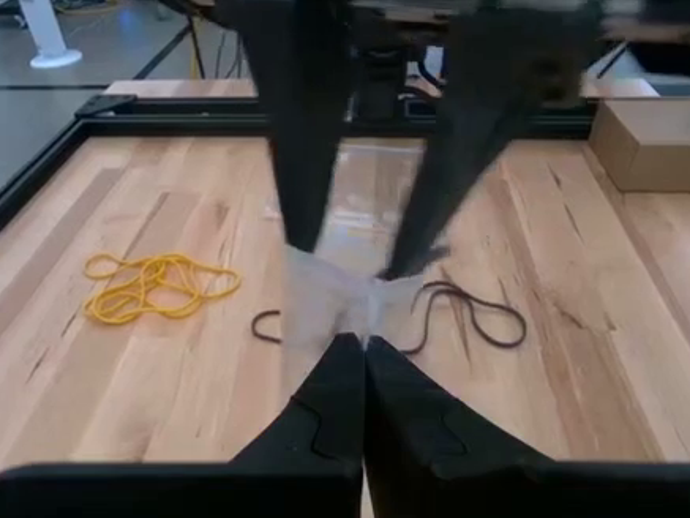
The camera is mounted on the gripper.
In the depth comparison of the spot at pixel (225, 133) and the spot at pixel (63, 264), the closer one is the spot at pixel (63, 264).
The spot at pixel (149, 150) sits 59.4cm from the camera.
Depth-wise, of the spot at pixel (564, 354) and the spot at pixel (580, 218), the nearer is the spot at pixel (564, 354).
